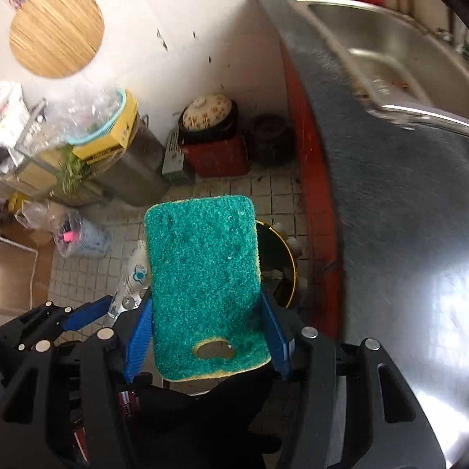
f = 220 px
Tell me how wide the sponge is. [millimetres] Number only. 54
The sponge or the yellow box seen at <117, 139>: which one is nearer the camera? sponge
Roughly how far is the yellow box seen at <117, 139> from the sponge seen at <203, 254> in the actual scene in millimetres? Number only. 848
